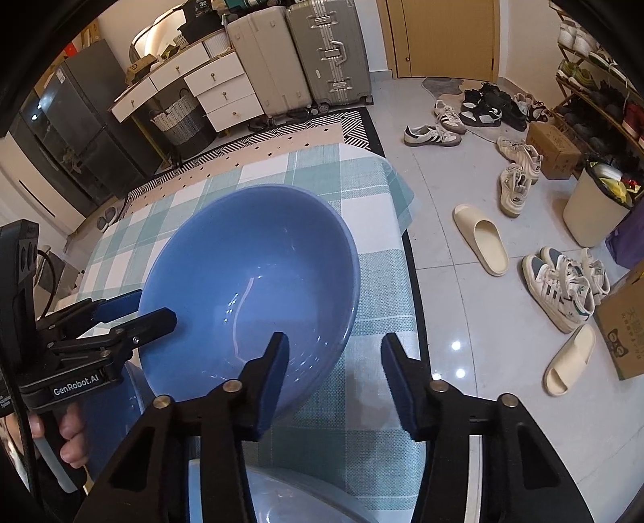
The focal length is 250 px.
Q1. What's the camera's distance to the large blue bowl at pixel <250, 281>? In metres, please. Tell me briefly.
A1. The large blue bowl at pixel <250, 281> sits about 0.217 metres away.

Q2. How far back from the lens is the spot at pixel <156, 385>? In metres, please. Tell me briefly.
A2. Close to 0.129 metres.

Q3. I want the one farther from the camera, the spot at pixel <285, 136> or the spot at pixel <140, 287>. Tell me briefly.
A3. I think the spot at pixel <285, 136>.

